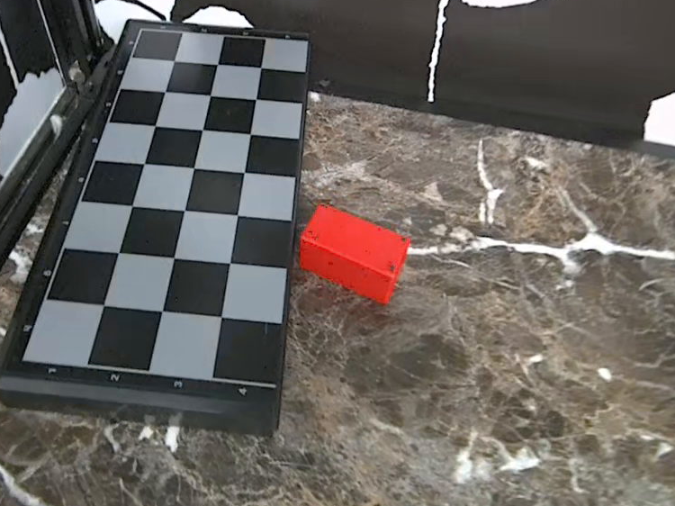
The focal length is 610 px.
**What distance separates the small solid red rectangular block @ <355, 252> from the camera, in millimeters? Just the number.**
343

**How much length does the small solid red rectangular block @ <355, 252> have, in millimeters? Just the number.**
59

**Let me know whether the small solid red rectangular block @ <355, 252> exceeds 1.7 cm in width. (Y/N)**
Y.

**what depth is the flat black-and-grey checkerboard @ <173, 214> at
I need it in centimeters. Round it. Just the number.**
36

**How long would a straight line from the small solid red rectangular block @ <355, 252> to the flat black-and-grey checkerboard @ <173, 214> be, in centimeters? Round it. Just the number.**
11

